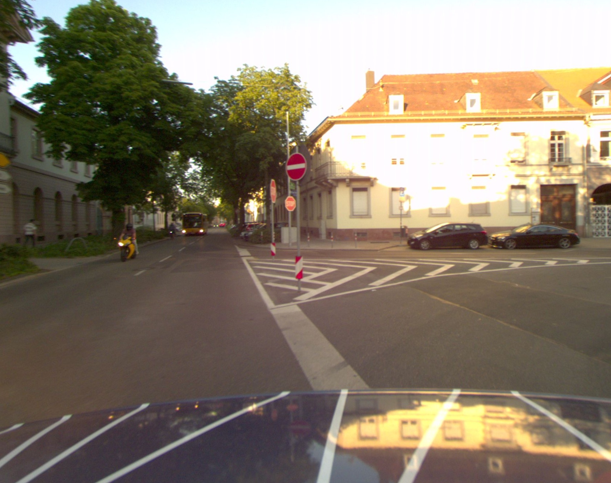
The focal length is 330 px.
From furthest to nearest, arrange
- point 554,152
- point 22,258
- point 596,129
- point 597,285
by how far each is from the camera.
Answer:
point 554,152
point 596,129
point 22,258
point 597,285

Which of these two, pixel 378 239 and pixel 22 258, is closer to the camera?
pixel 22 258

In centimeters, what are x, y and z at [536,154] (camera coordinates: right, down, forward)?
(1558, -584, 2029)

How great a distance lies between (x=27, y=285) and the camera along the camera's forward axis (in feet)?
36.4

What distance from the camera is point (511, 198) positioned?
2078 cm

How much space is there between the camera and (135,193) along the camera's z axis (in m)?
24.3

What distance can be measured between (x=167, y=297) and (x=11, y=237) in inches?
798

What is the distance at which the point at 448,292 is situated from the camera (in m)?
7.45

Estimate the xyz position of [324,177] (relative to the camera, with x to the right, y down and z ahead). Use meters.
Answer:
(1.67, -4.94, 25.48)

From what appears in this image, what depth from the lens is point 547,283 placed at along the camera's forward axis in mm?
8180

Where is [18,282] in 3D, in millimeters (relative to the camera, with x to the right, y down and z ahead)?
(-8705, 1207, 11493)

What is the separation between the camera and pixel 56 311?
289 inches

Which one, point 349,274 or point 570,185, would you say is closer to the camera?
point 349,274

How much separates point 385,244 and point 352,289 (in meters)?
13.5

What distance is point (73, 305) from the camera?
7813 mm

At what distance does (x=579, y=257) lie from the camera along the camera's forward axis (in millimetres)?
13173

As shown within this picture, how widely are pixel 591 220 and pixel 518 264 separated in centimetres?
1889

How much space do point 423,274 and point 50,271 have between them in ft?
45.5

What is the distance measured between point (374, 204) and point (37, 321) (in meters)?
18.7

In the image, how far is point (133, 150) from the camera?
22844 millimetres

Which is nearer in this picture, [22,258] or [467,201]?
[22,258]

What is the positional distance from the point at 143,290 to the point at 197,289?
1361 millimetres

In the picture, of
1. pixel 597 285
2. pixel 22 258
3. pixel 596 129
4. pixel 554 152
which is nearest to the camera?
pixel 597 285
